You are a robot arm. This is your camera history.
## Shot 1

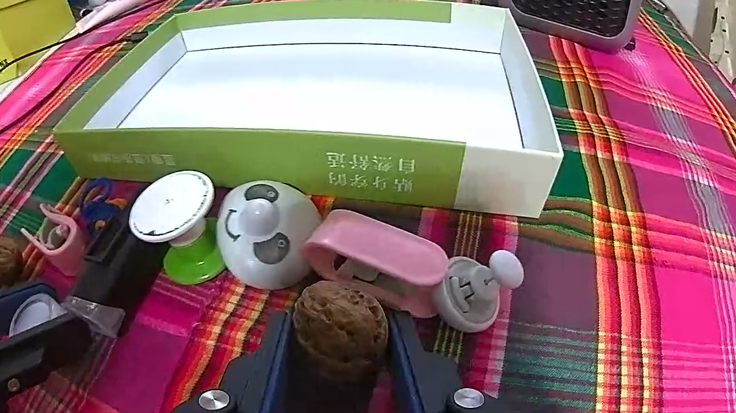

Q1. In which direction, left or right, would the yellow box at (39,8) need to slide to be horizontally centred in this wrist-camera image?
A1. Right

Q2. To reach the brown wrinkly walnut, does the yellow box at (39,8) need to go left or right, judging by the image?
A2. Right

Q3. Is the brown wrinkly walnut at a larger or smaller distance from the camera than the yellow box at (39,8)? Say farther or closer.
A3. Closer

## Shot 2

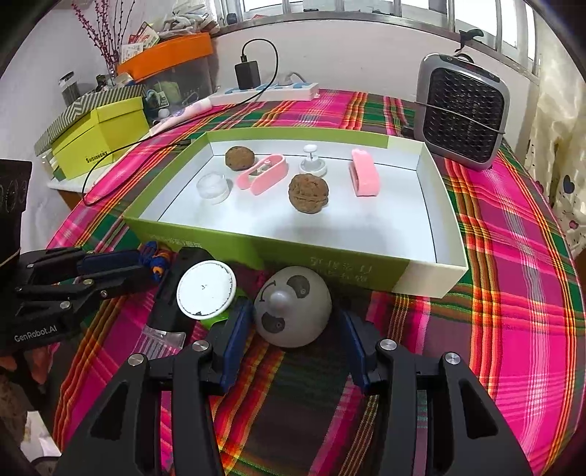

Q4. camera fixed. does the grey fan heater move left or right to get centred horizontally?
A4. Left

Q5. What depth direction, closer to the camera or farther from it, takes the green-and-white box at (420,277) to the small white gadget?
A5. Farther

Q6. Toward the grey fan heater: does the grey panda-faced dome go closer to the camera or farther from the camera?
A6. Farther

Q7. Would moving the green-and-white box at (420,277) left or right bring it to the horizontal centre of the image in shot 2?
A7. Left

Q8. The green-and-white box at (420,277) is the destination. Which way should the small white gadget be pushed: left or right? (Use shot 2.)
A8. Right

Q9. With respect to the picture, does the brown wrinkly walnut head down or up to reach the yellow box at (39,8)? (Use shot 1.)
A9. Up

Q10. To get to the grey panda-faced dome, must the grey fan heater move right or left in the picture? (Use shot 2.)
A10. Left

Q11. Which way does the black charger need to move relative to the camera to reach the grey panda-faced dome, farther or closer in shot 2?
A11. Closer

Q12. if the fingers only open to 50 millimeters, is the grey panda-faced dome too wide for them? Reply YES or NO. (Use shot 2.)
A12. NO

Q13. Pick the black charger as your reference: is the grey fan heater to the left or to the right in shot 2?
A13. Right

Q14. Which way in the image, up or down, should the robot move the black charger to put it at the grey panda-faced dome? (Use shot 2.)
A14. Down

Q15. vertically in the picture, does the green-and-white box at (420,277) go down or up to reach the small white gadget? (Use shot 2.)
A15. Up

